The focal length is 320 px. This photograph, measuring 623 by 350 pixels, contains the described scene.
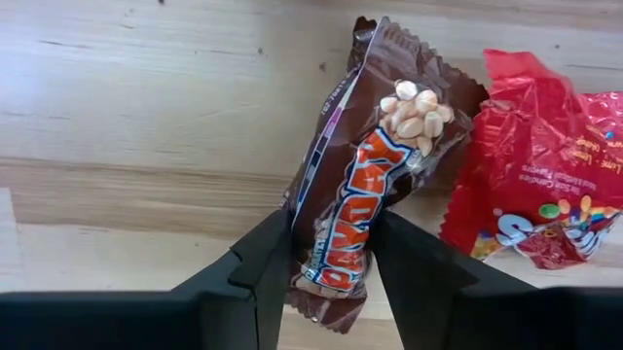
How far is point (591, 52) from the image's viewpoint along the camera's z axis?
0.097 meters

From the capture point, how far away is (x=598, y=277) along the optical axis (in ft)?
0.408

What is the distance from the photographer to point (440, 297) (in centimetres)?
6.3

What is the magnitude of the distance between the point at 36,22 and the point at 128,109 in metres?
0.032

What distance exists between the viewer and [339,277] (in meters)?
0.096

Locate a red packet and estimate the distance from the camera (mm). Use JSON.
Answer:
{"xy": [540, 185], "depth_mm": 82}

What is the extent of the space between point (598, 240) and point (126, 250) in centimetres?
15.2

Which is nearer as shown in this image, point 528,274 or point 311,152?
point 311,152

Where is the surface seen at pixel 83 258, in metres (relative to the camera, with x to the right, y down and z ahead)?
(-0.080, 0.031, 0.111)

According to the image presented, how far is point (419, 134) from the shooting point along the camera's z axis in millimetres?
81

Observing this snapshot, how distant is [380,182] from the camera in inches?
3.36

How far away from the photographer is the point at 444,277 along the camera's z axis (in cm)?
6.2

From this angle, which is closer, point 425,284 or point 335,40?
point 425,284

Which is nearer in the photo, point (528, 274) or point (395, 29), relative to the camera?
point (395, 29)

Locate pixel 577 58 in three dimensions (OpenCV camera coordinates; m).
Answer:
(0.083, -0.035, 0.097)

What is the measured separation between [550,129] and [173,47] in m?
0.106

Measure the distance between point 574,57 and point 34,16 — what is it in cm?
15.9

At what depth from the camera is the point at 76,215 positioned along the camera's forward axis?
10.6cm
